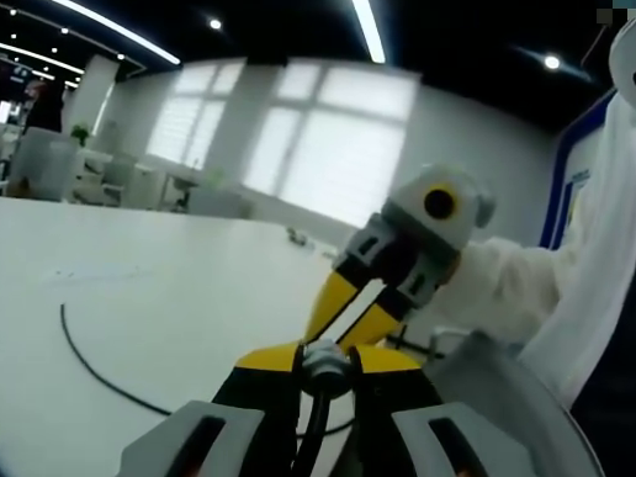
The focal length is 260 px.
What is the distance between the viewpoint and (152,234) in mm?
833

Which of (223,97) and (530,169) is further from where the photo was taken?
(223,97)

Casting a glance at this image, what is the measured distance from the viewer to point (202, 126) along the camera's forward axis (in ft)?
9.732

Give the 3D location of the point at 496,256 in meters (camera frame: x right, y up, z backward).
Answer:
(0.217, -0.025, -0.265)

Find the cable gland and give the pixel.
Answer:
(322, 356)

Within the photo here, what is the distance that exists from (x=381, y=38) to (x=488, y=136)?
4.399ft

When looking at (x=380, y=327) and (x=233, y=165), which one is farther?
(x=233, y=165)

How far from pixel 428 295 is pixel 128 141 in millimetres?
5114

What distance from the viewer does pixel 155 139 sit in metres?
3.265

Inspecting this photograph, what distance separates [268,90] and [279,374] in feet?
10.481

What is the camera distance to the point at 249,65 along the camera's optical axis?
8.994ft

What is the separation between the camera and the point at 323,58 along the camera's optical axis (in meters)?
2.450

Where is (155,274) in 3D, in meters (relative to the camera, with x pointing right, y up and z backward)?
(-0.419, -0.096, -0.578)

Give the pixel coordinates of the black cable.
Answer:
[102,380]

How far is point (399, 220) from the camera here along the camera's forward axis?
209mm

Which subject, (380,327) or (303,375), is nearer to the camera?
(303,375)

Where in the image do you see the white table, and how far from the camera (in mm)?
(114, 287), 428 mm

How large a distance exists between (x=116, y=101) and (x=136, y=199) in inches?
136.73

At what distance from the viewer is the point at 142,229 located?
831 millimetres

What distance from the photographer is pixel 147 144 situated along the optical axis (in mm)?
3336
